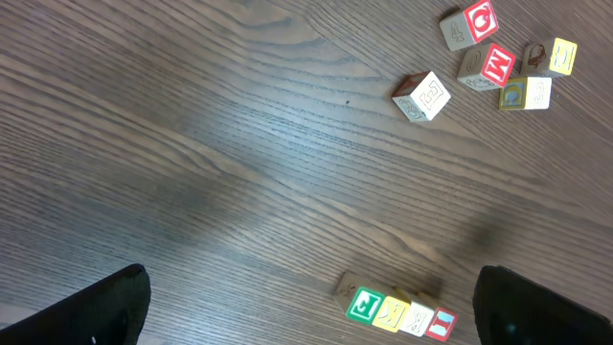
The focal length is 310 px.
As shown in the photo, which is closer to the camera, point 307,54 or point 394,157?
point 307,54

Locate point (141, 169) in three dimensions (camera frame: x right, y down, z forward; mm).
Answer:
(-125, -3, 231)

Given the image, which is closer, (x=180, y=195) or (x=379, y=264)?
(x=180, y=195)

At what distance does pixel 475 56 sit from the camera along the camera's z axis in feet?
0.93

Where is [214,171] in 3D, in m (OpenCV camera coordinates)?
(-0.075, -0.002, 0.247)

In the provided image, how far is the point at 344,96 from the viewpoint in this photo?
0.27 m

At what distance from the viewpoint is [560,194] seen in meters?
0.37

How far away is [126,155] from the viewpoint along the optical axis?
227 millimetres

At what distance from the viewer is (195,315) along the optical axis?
0.26 m

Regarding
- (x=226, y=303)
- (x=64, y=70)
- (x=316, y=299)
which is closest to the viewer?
(x=64, y=70)

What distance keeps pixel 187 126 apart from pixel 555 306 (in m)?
0.23

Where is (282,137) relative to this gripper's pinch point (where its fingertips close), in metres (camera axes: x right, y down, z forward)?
(-0.021, -0.064, 0.164)

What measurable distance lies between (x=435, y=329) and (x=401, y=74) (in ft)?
0.80

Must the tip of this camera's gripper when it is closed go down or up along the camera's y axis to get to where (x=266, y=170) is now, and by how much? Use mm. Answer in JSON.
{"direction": "up", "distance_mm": 37}

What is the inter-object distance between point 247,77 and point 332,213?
13.7 cm

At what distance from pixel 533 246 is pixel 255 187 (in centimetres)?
33.9

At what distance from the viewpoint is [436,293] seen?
0.33 m

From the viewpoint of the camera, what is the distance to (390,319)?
281 millimetres

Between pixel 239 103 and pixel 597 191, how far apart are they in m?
0.45

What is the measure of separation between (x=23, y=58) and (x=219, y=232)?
176 millimetres

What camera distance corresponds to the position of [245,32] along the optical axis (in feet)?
0.79

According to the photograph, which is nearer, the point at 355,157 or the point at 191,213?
the point at 191,213

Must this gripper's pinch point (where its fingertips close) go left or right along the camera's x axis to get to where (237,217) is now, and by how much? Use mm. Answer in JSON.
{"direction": "left", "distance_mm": 58}

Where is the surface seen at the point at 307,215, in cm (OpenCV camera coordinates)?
(0.0, 3.7, 27.6)

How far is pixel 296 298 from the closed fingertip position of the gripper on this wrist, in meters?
0.21

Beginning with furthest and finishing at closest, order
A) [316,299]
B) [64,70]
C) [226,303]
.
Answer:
[316,299] > [226,303] > [64,70]

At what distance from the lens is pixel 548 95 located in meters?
0.30
